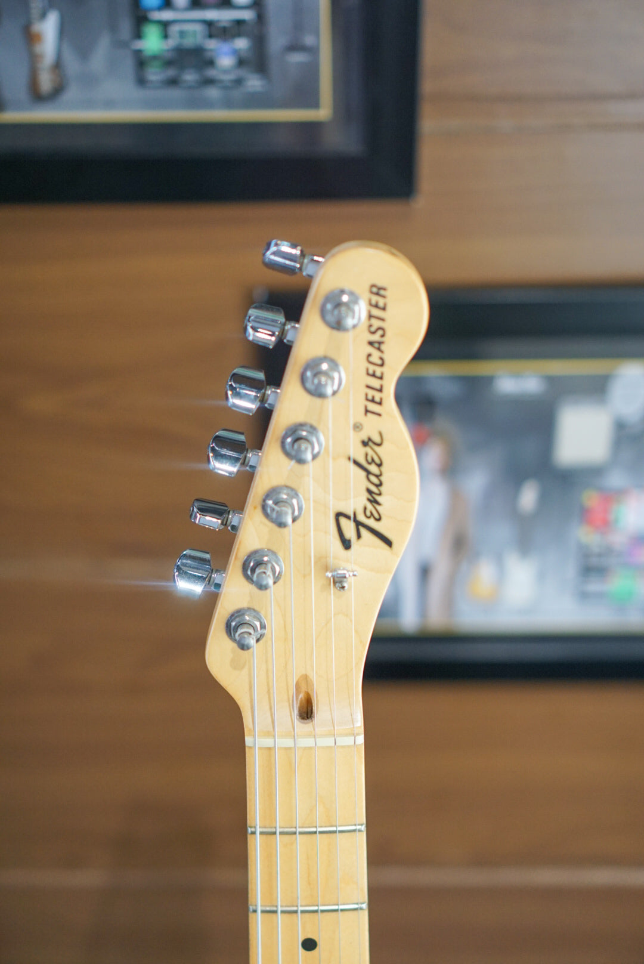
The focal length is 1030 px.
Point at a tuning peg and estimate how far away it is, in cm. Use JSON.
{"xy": [290, 258], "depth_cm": 34.4}
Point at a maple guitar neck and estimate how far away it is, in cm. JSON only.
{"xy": [307, 848], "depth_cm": 39.7}
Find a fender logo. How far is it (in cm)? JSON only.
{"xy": [370, 494], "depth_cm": 37.1}
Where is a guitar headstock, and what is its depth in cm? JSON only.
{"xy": [314, 497], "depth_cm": 37.1}
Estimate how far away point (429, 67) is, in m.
0.52
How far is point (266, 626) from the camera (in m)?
0.38
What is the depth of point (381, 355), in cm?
35.5
